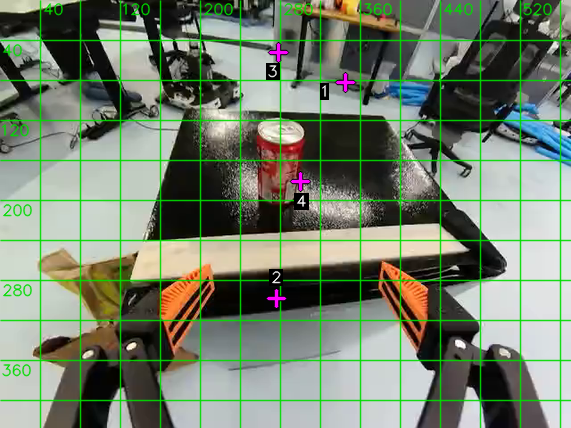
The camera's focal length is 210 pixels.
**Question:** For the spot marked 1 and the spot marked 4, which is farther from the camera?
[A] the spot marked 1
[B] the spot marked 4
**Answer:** A

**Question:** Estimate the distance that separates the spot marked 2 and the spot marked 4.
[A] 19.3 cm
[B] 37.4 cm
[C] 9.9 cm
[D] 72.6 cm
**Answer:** A

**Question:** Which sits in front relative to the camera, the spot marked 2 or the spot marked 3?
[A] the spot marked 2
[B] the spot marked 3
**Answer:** A

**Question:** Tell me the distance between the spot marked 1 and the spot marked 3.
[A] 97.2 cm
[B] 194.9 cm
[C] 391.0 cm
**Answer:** A

